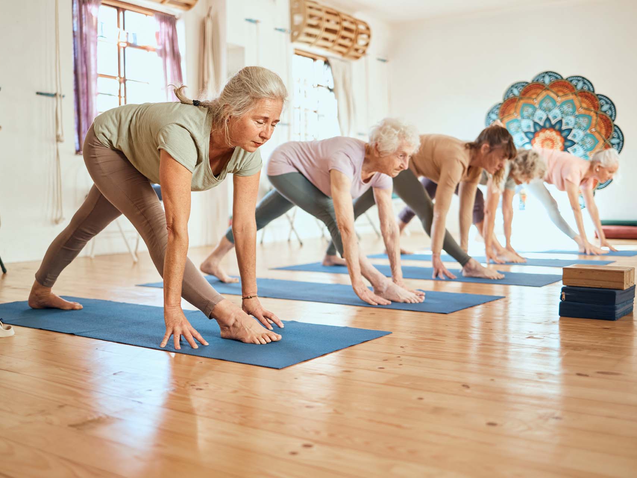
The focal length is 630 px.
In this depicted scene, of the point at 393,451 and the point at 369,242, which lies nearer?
the point at 393,451

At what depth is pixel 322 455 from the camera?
1.20m

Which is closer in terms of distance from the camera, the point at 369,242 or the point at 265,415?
the point at 265,415

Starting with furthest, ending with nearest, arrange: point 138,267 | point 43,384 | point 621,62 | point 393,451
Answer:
point 621,62
point 138,267
point 43,384
point 393,451

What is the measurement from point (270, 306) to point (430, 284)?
1155mm

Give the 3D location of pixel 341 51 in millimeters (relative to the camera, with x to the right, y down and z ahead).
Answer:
(313, -2563, 8665)

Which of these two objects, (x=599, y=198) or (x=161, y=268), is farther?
(x=599, y=198)

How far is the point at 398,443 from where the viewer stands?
1.25 m

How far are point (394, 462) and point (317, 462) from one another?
14cm

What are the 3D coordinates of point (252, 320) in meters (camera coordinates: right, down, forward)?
(-0.23, 0.28, 2.22)

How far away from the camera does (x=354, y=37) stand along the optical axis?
28.6ft

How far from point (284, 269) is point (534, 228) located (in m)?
5.42

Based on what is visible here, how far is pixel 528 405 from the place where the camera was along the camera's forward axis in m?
1.49

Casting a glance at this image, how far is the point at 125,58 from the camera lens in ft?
20.4

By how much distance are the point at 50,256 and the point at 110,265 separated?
228 cm

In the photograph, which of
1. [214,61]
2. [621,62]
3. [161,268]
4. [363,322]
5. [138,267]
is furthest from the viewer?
[621,62]

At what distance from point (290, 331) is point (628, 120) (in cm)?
736

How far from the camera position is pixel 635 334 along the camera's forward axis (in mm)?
2285

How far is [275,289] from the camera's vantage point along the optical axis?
11.6 ft

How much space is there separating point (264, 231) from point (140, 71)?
2.26 metres

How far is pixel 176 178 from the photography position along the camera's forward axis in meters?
1.95

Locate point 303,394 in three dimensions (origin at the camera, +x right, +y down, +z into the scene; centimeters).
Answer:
(-4, 39, 159)

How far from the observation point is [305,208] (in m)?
3.39
